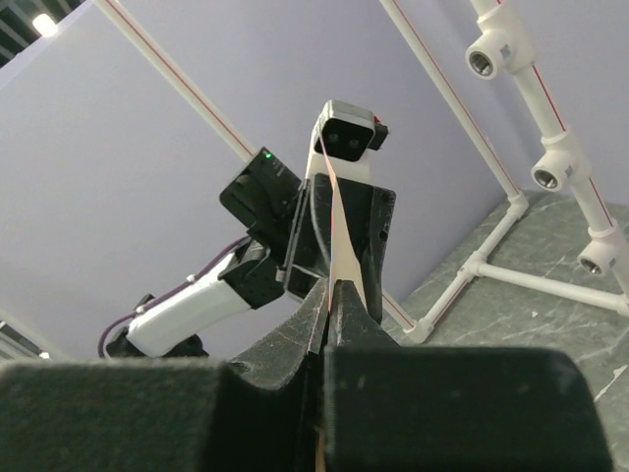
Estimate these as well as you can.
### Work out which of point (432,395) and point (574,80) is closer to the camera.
Should be point (432,395).

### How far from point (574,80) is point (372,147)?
approx 19.4 inches

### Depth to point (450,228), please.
Estimated at 40.6 inches.

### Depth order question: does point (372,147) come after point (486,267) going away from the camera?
no

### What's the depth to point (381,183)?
38.1 inches.

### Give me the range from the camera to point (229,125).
Looks like 26.3 inches.

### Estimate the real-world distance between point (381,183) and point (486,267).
Somewhere around 11.7 inches.

